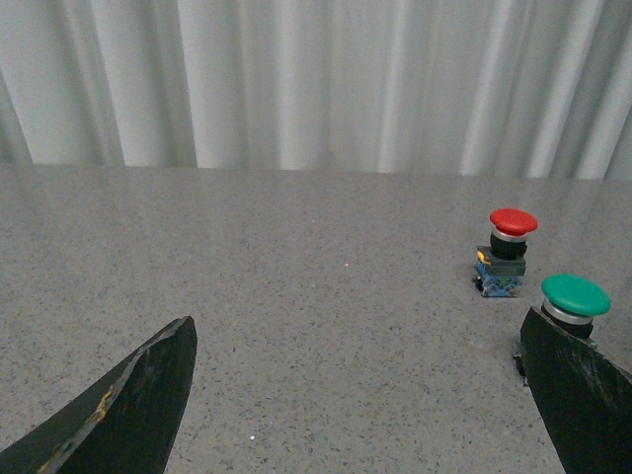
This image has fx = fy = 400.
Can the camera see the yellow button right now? No.
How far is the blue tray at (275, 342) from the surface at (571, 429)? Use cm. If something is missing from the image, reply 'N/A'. N/A
In terms of distance from the camera, does the surface at (290, 311) exceed the surface at (472, 249)? No.
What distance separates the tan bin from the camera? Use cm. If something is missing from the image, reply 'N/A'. N/A
How far is the green button from where the picture was taken? Use cm. If something is missing from the image, reply 'N/A'. Approximately 24.5 cm.
distance from camera to the surface at (561, 280)? Use cm. Approximately 25.8 cm.
